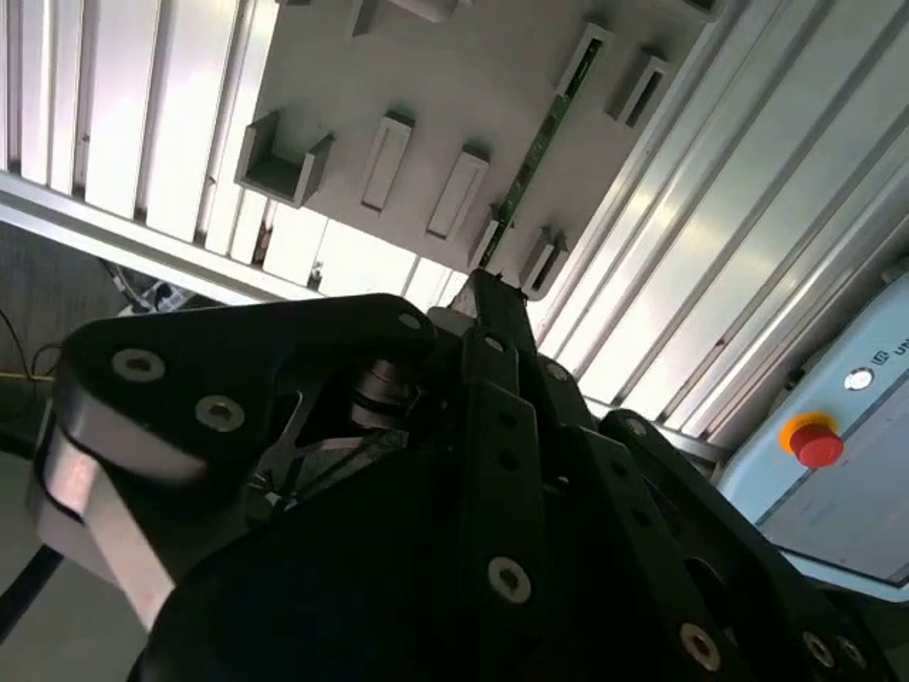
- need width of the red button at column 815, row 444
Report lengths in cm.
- 3.1cm
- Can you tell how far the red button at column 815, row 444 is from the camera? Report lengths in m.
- 0.361m
